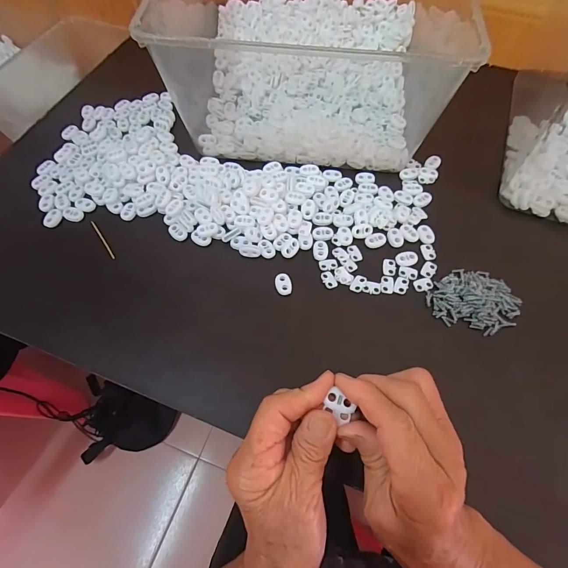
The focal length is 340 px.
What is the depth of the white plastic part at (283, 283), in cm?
34.0
